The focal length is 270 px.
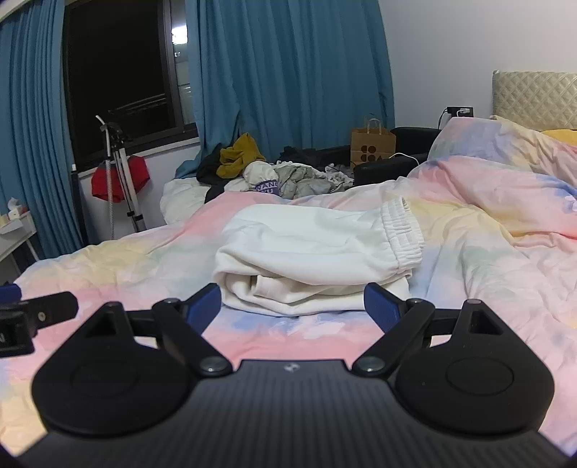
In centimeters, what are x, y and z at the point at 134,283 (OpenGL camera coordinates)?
(-27.4, -9.9, -39.5)

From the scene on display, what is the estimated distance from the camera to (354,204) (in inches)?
22.31

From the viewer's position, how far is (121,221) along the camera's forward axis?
154.7 centimetres

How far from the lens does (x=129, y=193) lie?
1409 millimetres

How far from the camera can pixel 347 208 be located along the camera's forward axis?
0.553 meters

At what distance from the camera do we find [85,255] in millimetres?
527

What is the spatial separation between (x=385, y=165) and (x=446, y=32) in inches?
43.46

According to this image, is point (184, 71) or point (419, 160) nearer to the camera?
point (419, 160)

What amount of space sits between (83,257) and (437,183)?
3.013 ft

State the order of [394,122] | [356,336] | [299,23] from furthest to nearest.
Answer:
[394,122], [299,23], [356,336]

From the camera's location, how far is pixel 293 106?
5.384 ft

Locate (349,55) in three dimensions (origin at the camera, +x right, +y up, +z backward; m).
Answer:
(0.378, 1.171, -1.556)

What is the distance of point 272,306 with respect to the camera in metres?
0.319

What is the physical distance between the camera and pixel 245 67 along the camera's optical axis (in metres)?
1.497

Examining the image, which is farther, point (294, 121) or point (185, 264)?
point (294, 121)

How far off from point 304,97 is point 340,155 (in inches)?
17.63

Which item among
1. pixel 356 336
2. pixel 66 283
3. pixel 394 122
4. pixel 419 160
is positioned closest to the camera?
pixel 356 336

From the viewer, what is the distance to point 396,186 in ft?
2.024

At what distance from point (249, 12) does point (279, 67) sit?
0.477 meters

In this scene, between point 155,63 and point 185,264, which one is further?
point 155,63

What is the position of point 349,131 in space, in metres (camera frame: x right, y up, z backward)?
(0.368, 0.645, -1.722)

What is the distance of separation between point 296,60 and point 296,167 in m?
0.832

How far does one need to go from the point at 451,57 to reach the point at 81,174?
259.4 centimetres
